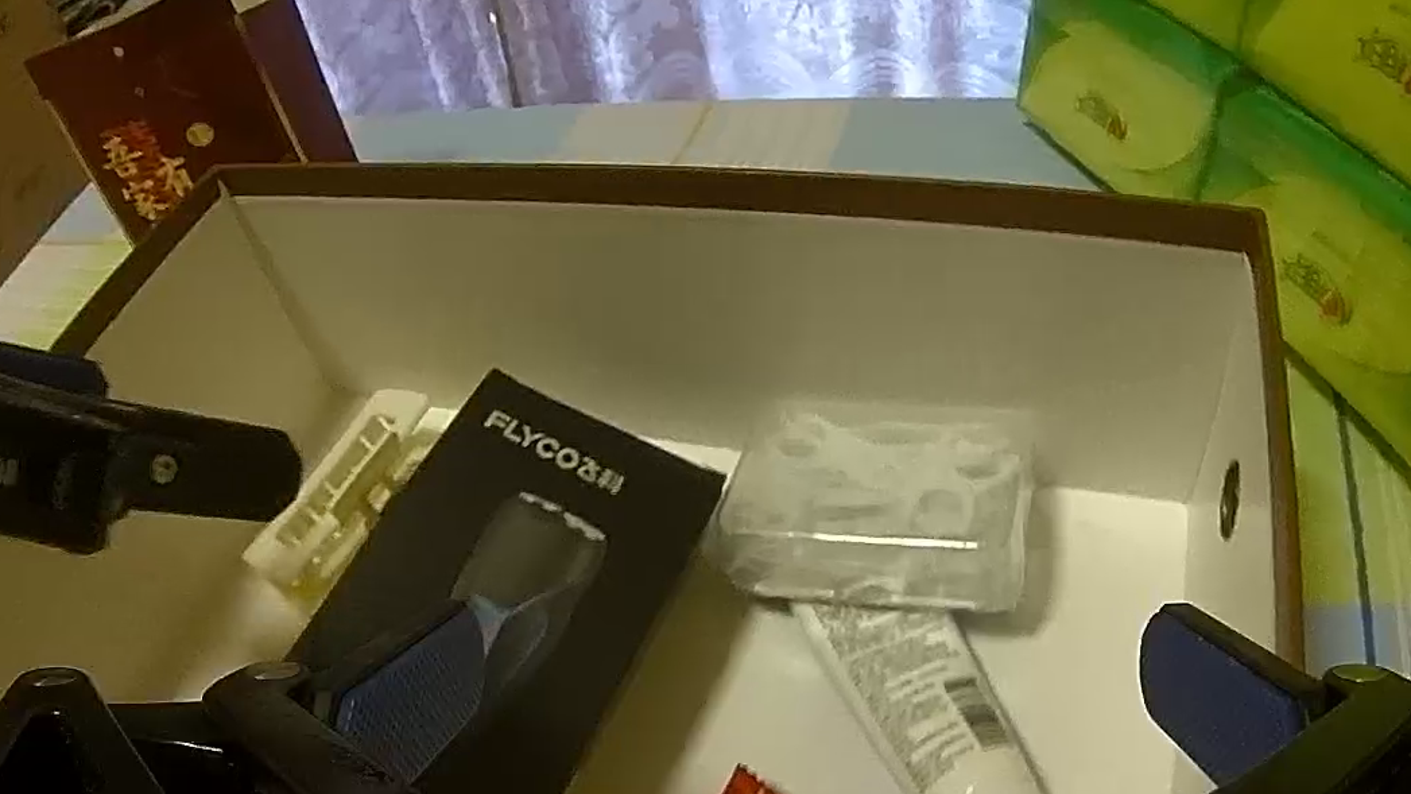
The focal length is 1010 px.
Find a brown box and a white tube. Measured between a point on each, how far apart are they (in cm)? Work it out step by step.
Brown box: pixel (205, 78), depth ≈ 34.8 cm
White tube: pixel (908, 674), depth ≈ 26.3 cm
Difference in the image plane ≈ 34.1 cm
Depth difference = 34.8 − 26.3 = 8.5 cm
Total distance = √(difference in the image plane² + depth difference²) = √(34.1² + 8.5²) = 35.1 cm
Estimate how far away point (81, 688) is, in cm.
7.1
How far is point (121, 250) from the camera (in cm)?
50.5
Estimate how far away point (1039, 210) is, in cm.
24.7
